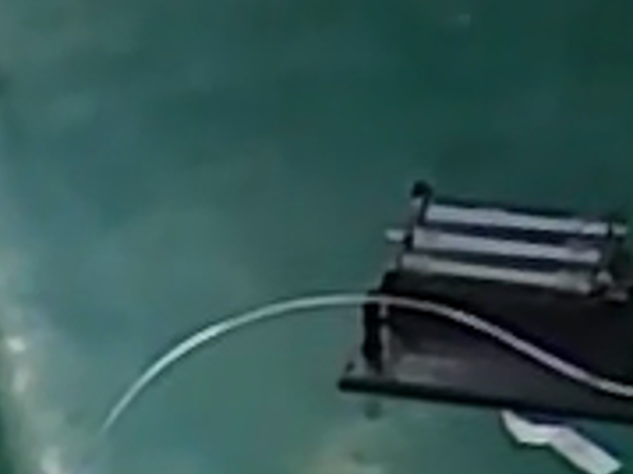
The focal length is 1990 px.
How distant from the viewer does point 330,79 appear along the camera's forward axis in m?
0.67

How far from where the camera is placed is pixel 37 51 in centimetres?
68.5

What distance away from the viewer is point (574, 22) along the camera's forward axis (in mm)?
716

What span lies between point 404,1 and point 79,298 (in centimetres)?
22.6

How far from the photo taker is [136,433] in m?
0.49

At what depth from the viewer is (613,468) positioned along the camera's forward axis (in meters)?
0.49

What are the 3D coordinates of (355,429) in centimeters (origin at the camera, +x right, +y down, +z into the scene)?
(1.0, 4.9, 50.4)

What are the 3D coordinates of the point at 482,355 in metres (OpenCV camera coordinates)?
(0.043, 0.031, 0.521)

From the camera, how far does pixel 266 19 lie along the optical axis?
703 mm

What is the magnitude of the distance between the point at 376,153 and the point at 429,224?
82mm

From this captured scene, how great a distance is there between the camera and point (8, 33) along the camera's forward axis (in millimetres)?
691

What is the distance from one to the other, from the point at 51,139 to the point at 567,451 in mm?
222

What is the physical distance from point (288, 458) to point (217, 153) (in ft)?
0.54

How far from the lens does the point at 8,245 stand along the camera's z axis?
0.58 metres

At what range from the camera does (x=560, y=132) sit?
2.153ft

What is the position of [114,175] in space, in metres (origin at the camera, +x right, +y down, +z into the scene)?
(-0.062, -0.019, 0.613)
